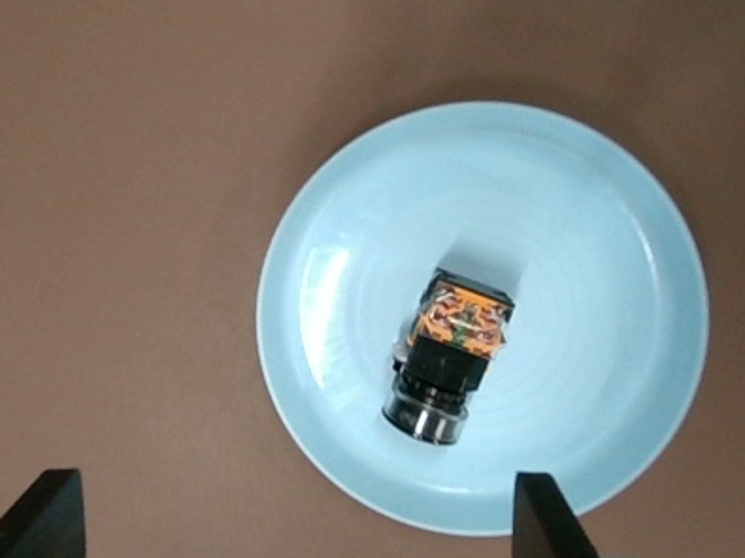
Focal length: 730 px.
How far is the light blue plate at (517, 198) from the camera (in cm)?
30.6
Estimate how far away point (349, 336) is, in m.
0.320
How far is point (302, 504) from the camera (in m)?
0.344
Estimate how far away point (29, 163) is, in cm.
33.3
